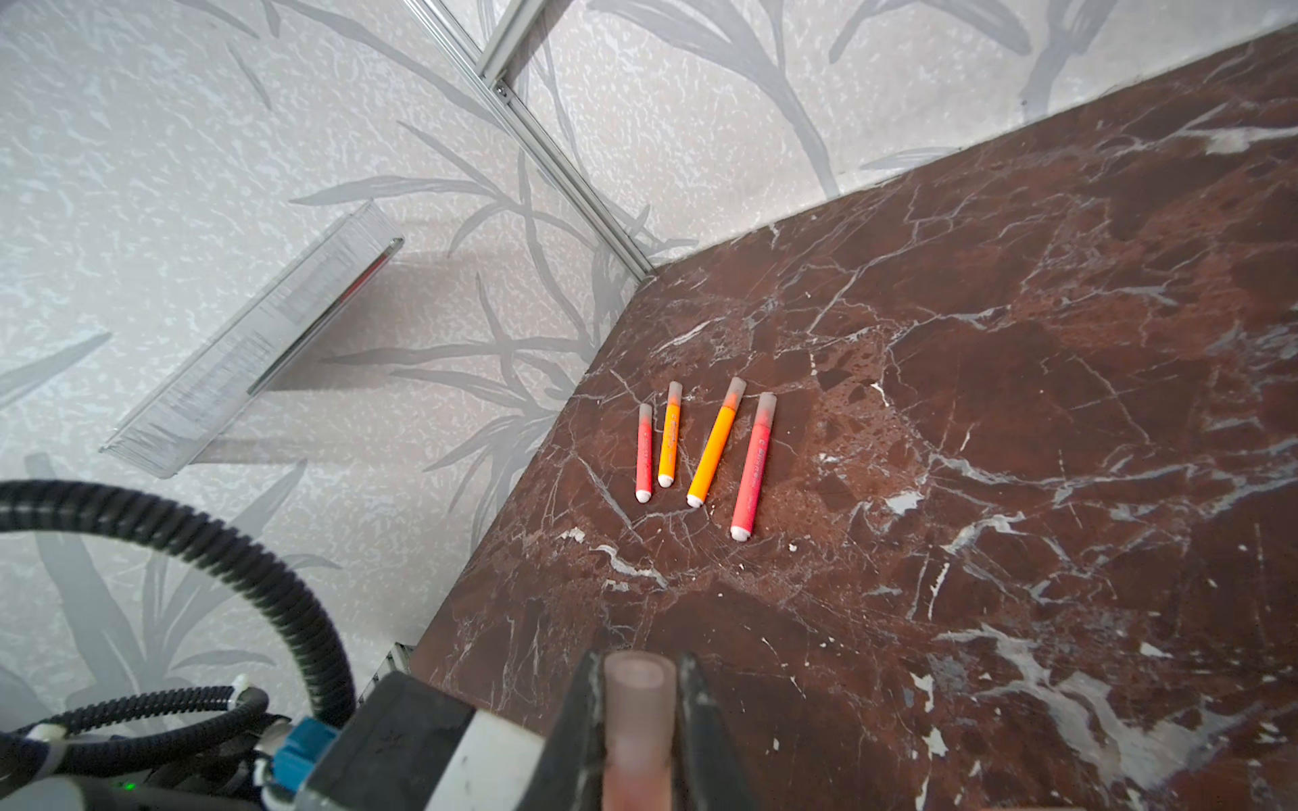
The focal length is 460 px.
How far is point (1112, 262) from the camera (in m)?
0.293
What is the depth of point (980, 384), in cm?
30.5
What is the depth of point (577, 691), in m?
0.077
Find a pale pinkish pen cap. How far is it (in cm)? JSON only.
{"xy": [637, 674], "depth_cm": 8.3}
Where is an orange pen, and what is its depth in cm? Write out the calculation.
Location: (723, 424)
Opposite edges: (692, 507), (740, 378)
Apparent span = √((740 - 692)² + (507 - 378)²) = 138 px
Physical span ≈ 13.5 cm
Distance = focal length × physical span / apparent span = 460 × 13.5 / 138 = 45.0 cm
